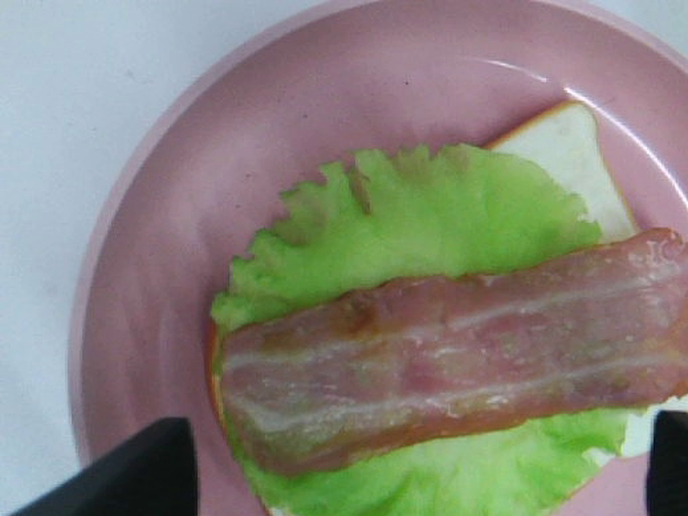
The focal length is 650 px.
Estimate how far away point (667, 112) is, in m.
0.19
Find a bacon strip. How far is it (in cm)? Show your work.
Location: (407, 361)
Edge pixels: (453, 279), (484, 430)
Apparent size = √((484 − 453)² + (430 − 279)²) = 154 px
True size ≈ 3.9 cm
Depth = focal length × true size / apparent size = 650 × 3.9 / 154 = 16.5 cm
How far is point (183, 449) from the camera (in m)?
0.10
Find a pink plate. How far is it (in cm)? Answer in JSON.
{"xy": [387, 76], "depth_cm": 18.7}
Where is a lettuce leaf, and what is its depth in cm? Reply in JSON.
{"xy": [467, 503], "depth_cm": 18.1}
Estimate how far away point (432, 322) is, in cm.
16.2
